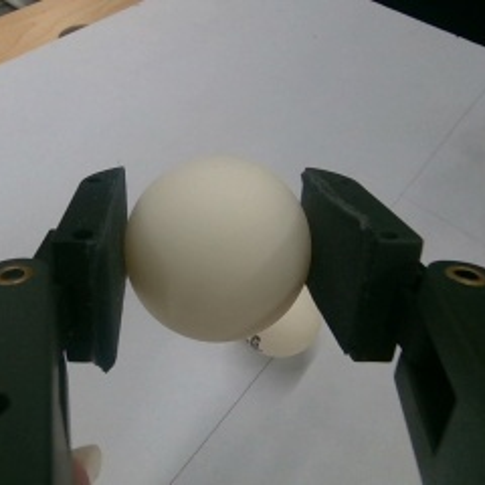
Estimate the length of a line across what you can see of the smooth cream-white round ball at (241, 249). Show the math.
Real size ~ 4.4 cm
Edge pixels: (126, 249), (310, 249)
Apparent size = 310 - 126 = 184 px
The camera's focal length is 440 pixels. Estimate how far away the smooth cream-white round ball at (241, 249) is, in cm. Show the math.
Depth = focal length * real size / apparent size = 440 * 4.4 / 184 = 10.5 cm
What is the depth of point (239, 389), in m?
0.207
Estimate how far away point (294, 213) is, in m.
0.105
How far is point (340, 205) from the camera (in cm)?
9.3
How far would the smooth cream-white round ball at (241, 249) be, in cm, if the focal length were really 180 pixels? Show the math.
Depth = focal length * real size / apparent size = 180 * 4.4 / 184 = 4.3 cm
